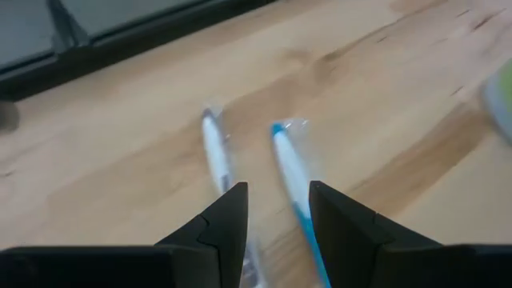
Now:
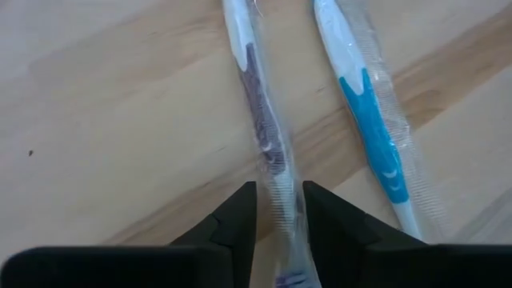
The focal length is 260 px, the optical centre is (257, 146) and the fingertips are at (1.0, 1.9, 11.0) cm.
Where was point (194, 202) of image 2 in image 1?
out of view
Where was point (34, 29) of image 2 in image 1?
[57, 165]
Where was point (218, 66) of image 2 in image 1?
[198, 192]
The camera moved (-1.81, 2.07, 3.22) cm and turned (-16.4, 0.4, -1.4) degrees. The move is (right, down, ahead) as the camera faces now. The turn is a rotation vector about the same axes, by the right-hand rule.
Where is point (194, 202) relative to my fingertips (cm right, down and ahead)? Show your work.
In image 1: out of view, so can't triangulate
Estimated depth ≈ 10.8 cm
Right of the camera = (x - centre x) · depth / focal length = (194 - 257) · 10.8 / 260 = -2.6 cm
Down from the camera = (y - centre y) · depth / focal length = (202 - 146) · 10.8 / 260 = 2.3 cm
Offset = (right, down, depth) - fingertips = (-2.6, 2.3, 10.8) - (1.0, 1.9, 11.0) = (-3.6, 0.4, -0.2) cm
If I closed now, would that point be between the fingertips? maybe
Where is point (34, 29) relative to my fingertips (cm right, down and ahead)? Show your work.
In image 1: (57, 165)
Lens distortion: small
Without the rotation = (57, 165) rotated by (16.4, -0.4, 1.4) degrees = (50, 84)
Disparity in y = 84 - 29 = 55 px
Pixels from centre = 84 - 146 = -62 px
Depth = (focal length · move down - pixels from centre · move ahead) / disparity = (260 · 2.07 - (-62) · 3.22) / 55 = (538.2 - (-199.64)) / 55 = 737.84 / 55 = 13.4 cm
Right of the camera ≈ -11.7 cm
Down from the camera ≈ -6.1 cm
Offset = (right, down, depth) - fingertips = (-11.7, -6.1, 13.4) - (1.0, 1.9, 11.0) = (-12.7, -8.0, 2.4) cm
If I closed now, would that point be between the fingertips? no
